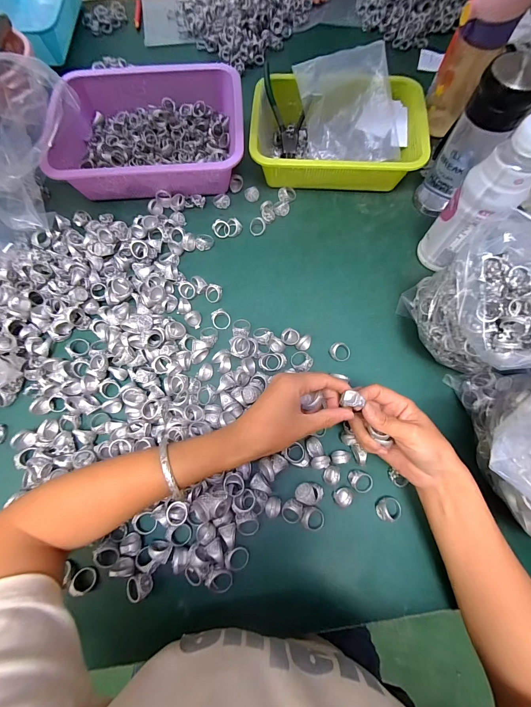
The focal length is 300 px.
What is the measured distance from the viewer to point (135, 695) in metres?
0.186

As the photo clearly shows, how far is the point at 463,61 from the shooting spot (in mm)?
480

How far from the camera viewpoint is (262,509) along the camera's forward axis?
1.151 feet

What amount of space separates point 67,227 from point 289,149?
0.392 m

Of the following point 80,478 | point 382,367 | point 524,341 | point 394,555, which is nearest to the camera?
point 80,478

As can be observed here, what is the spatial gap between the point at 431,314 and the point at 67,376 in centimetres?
47.4

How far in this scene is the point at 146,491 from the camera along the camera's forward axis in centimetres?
26.6

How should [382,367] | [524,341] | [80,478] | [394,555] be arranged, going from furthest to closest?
[382,367] → [394,555] → [524,341] → [80,478]

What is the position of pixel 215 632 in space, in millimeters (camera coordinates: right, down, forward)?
(-42, 235, 243)

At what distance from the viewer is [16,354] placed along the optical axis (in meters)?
0.407

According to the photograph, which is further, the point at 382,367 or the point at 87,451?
the point at 382,367

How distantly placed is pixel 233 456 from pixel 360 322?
281mm

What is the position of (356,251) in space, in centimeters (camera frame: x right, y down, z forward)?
(14.4, -16.3, 48.1)

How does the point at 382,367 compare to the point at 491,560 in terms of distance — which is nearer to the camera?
the point at 491,560

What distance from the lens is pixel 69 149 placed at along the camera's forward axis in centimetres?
51.5

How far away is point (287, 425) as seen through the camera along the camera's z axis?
0.884 ft

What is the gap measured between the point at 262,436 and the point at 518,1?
2.077 feet

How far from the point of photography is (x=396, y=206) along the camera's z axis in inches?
19.85

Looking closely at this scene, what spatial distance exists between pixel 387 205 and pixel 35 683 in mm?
651

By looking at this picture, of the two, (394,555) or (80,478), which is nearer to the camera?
(80,478)

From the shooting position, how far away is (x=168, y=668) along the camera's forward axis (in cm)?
20.8

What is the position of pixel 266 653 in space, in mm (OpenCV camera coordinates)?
(1, 232, 223)

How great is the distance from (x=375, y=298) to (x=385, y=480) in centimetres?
25.7
